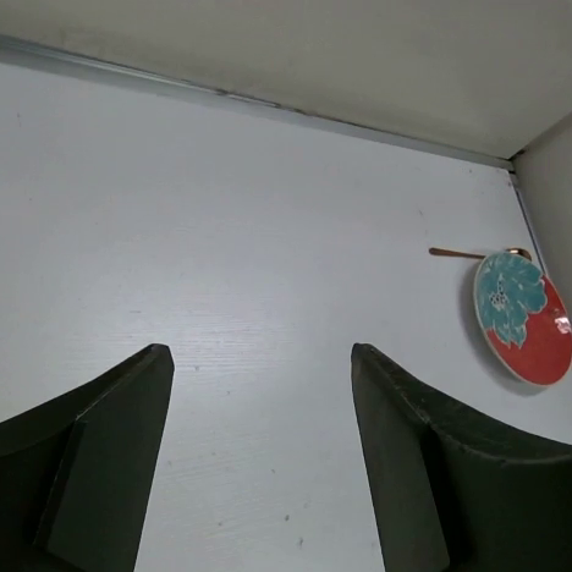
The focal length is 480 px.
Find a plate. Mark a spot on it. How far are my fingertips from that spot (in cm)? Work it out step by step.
Where the fingertips would meet: pixel (258, 352), depth ≈ 14.9 cm
Plate: pixel (520, 308), depth ≈ 74.5 cm
Ahead = object depth - fingertip depth = 74.5 - 14.9 = 59.6 cm
Right of the fingertips ≈ 38.7 cm
Down from the fingertips ≈ -0.3 cm
Total distance = √(ahead² + right² + down²) = √(59.6² + 38.7² + (-0.3)²) = 71.1 cm
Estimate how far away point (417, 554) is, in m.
0.08
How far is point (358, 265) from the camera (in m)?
0.62
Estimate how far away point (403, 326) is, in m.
0.63
